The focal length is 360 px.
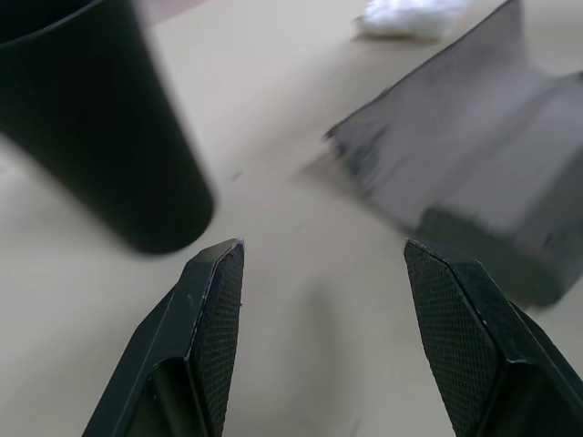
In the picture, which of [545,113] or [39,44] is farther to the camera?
[545,113]

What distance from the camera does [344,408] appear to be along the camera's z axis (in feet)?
0.374

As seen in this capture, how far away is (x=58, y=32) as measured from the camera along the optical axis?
10.3 cm

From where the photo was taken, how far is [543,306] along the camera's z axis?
13.3cm

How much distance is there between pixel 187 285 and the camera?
7.1cm

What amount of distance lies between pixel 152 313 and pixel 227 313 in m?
0.017

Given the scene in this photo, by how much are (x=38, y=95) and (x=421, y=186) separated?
0.161 meters

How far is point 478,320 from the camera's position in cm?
6.4

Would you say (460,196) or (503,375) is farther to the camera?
(460,196)

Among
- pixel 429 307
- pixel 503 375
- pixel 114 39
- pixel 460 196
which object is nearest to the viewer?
pixel 503 375

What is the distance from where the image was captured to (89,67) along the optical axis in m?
0.116

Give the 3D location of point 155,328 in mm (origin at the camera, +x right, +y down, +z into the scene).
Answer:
(-24, 19, 64)

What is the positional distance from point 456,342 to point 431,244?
29 millimetres

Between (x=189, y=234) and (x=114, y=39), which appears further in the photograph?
(x=189, y=234)

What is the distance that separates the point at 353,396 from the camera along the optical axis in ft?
0.382

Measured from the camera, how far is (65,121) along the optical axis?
0.407ft

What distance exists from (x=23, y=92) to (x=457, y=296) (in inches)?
5.29

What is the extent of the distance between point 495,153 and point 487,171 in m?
0.014

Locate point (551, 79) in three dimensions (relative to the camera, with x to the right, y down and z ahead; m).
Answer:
(0.154, -0.084, 0.212)

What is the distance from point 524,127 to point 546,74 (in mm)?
65

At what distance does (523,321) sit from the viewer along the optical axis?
0.209 feet

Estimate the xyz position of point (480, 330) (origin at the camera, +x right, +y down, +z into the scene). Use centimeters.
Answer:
(3.3, 1.9, 6.3)

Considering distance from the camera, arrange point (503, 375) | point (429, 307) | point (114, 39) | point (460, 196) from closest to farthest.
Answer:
1. point (503, 375)
2. point (429, 307)
3. point (114, 39)
4. point (460, 196)
